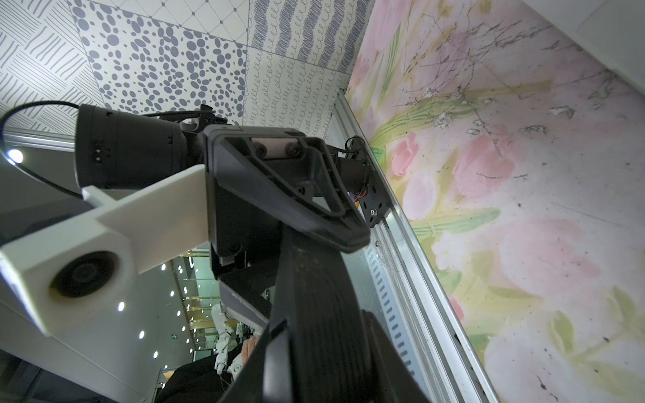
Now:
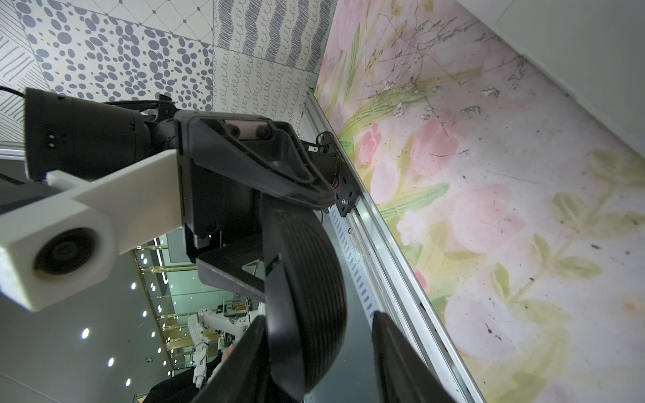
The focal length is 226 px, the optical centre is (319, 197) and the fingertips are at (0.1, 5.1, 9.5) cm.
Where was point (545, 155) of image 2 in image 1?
[636, 194]
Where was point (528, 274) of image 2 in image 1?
[601, 332]
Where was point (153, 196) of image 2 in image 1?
[177, 214]
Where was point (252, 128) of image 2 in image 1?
[280, 145]
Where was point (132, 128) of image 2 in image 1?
[169, 141]
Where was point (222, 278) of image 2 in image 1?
[242, 305]
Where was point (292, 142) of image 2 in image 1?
[324, 162]
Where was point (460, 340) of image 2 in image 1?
[502, 387]
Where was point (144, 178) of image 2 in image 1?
[171, 195]
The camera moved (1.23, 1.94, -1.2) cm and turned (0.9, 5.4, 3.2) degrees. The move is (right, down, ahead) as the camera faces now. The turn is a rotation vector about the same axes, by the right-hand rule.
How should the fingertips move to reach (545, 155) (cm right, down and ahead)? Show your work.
In image 1: (636, 194)
Lens distortion: small
Without the rotation = (636, 194) rotated by (-0.9, -5.4, -3.2) degrees = (579, 183)
Disparity in x = 579 - 545 = 34 px
Pixels from centre = 579 - 319 = 260 px
Depth = (focal length * move right - pixels from centre * move ahead) / disparity = (226 * 1.23 - 260 * (-1.2)) / 34 = (277.98 - (-312)) / 34 = 589.98 / 34 = 17.4 cm
Right of the camera: about 17.5 cm
Down from the camera: about -2.9 cm
From the fingertips = (right, down, depth) - fingertips = (17.5, -2.9, 17.4) - (0.1, 5.1, 9.5) = (17.4, -8.0, 7.9) cm
Is that point where the fingertips would close? no
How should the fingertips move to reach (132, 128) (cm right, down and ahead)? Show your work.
In image 1: (169, 141)
Lens distortion: small
Without the rotation = (169, 141) rotated by (-0.9, -5.4, -3.2) degrees = (134, 151)
Disparity in y = 151 - 128 = 23 px
Pixels from centre = 151 - 197 = -46 px
Depth = (focal length * move down - pixels from centre * move ahead) / disparity = (226 * 1.94 - (-46) * (-1.2)) / 23 = (438.44 - 55.2) / 23 = 383.24 / 23 = 16.7 cm
Right of the camera: about -13.9 cm
Down from the camera: about -4.8 cm
From the fingertips = (right, down, depth) - fingertips = (-13.9, -4.8, 16.7) - (0.1, 5.1, 9.5) = (-14.0, -9.9, 7.2) cm
Is that point where the fingertips would close? no
